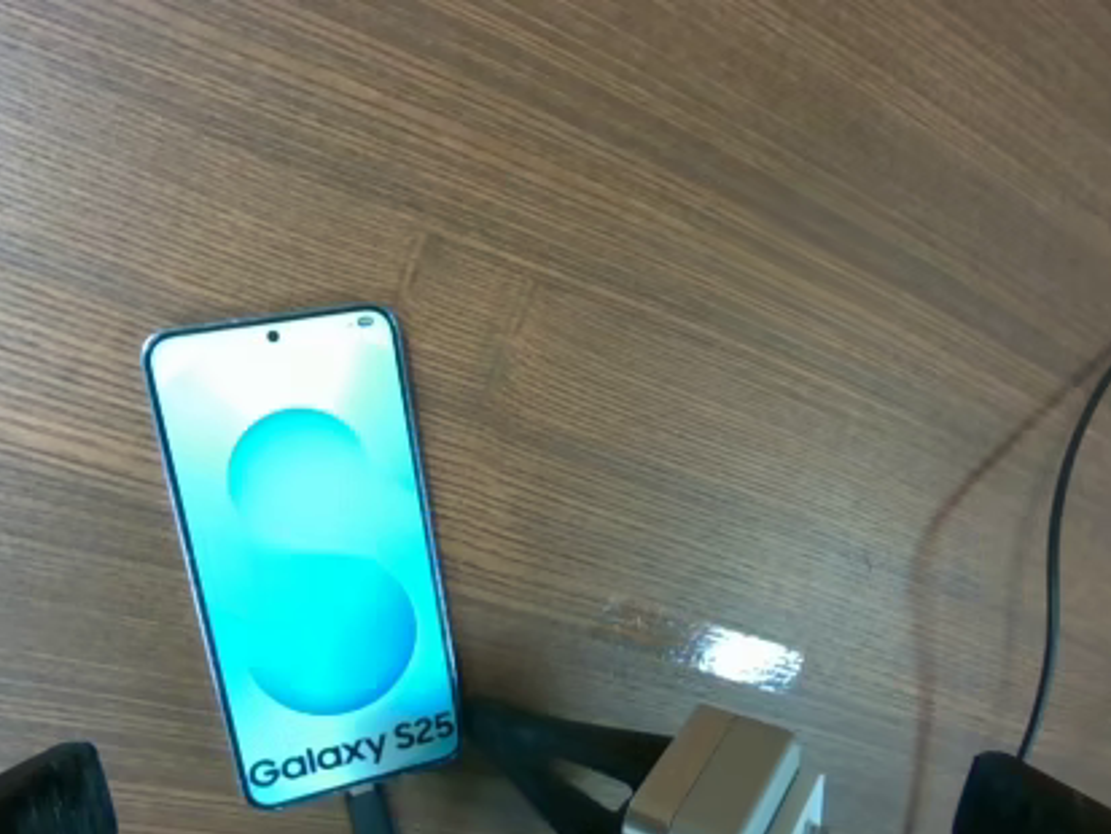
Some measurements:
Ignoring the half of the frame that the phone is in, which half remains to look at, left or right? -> right
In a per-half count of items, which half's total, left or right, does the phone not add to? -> right
